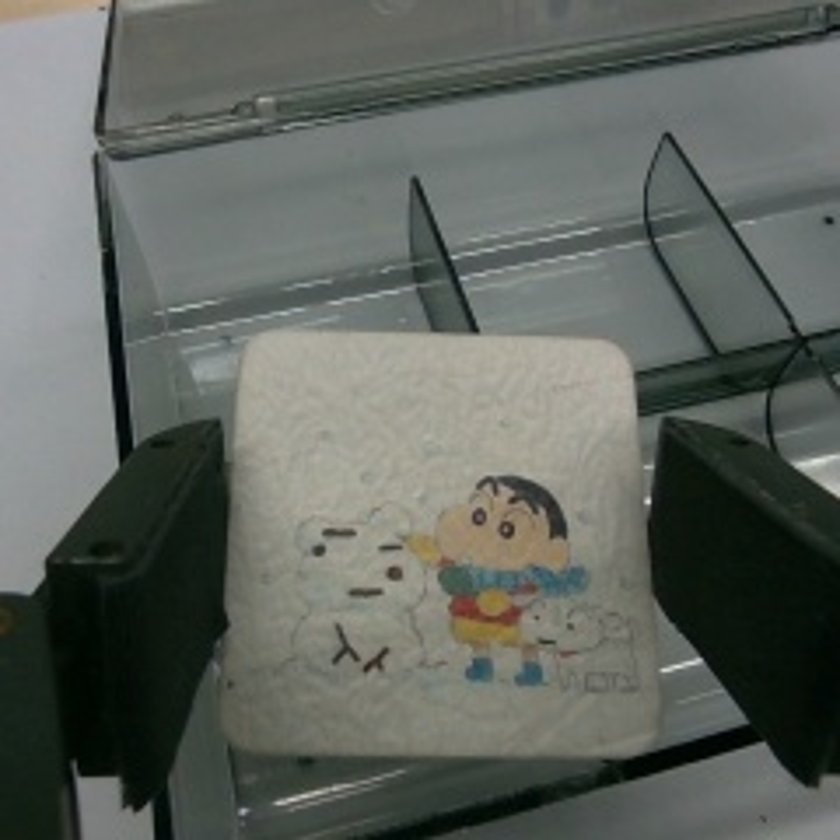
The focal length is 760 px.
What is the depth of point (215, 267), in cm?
17.3
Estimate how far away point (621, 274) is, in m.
0.180
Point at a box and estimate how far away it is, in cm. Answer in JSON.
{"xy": [778, 190], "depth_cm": 19.2}
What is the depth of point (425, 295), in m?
0.172
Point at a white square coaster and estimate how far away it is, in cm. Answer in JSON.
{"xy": [435, 589], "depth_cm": 8.8}
